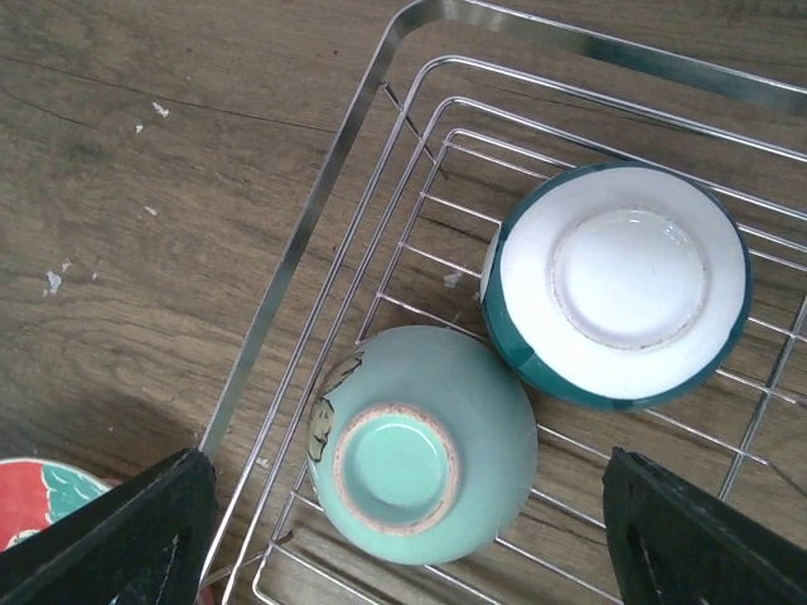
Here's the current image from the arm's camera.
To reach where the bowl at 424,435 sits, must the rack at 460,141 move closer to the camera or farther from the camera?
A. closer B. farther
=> A
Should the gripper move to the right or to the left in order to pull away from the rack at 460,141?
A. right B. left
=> B
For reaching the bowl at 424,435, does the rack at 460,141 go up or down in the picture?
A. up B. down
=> B
